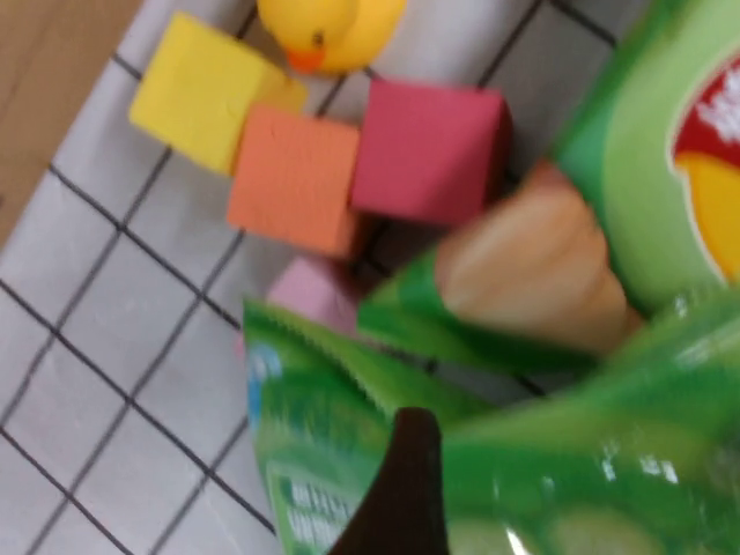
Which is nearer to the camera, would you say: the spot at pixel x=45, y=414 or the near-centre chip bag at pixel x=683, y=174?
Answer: the near-centre chip bag at pixel x=683, y=174
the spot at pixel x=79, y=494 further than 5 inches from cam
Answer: yes
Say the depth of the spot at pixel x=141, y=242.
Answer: approx. 26.1 centimeters
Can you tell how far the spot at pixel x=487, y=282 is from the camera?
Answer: approx. 17.1 centimeters
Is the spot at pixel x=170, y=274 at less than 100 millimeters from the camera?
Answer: no
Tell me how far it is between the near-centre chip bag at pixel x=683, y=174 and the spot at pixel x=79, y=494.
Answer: approx. 23.6 centimeters
